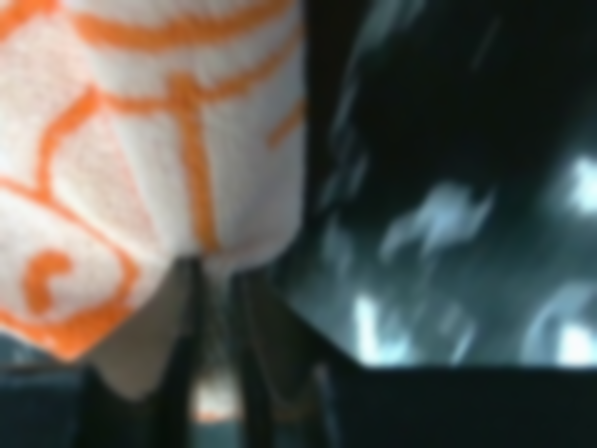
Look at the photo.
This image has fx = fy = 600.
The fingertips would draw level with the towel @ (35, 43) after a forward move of 3 centimeters.
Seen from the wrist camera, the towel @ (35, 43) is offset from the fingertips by 4 centimeters to the left.
